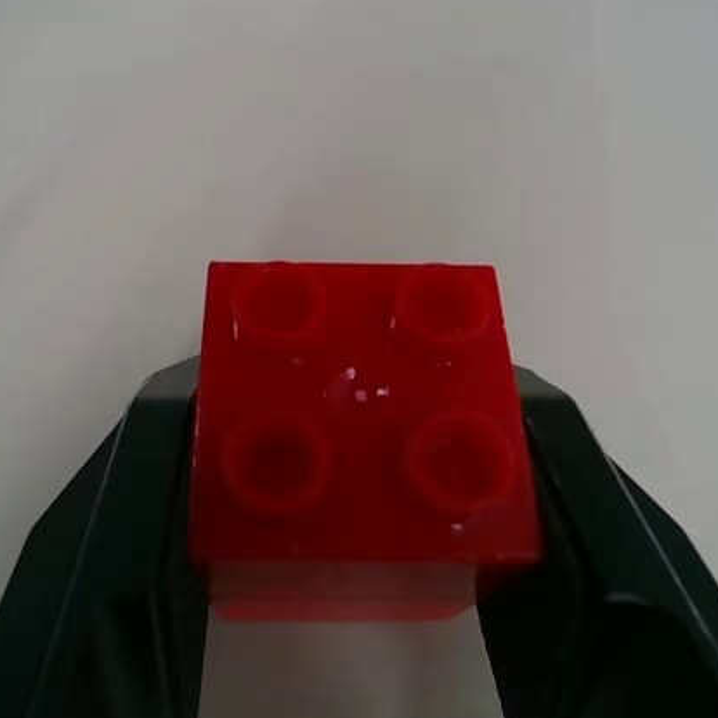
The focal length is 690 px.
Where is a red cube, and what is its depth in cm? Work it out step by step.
Position in the image: (361, 488)
Opposite edges: (195, 441), (524, 441)
Apparent span = 524 − 195 = 329 px
Real span ≈ 3.2 cm
Depth = focal length × real span / apparent span = 690 × 3.2 / 329 = 6.7 cm
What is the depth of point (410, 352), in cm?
7.0
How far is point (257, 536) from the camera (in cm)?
6.2
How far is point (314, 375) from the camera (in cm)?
6.8
